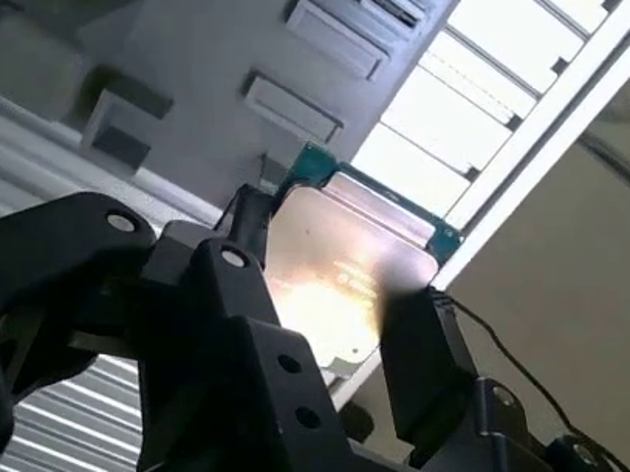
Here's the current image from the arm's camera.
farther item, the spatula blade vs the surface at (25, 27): Can't see any spatula blade
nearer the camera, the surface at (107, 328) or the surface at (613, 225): The surface at (107, 328)
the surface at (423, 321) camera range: 14 centimeters
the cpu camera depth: 15 centimeters
